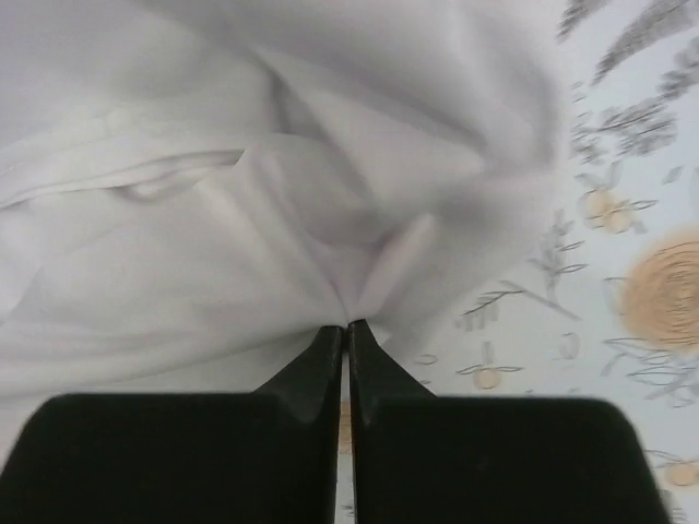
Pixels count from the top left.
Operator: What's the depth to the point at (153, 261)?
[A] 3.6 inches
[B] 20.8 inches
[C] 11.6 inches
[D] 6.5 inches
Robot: [D]
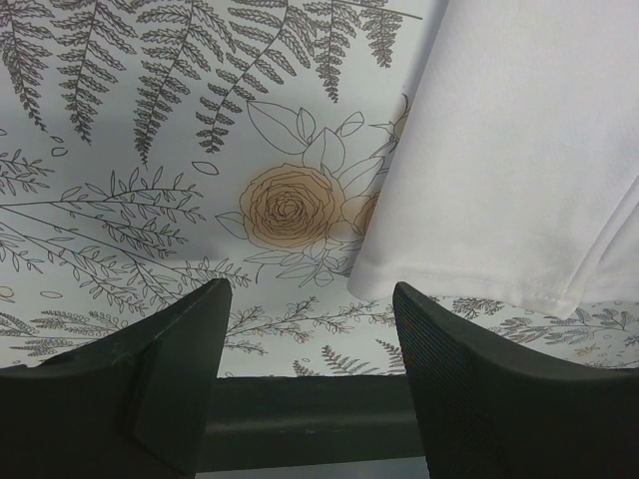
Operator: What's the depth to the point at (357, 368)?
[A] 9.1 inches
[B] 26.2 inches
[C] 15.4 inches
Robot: [A]
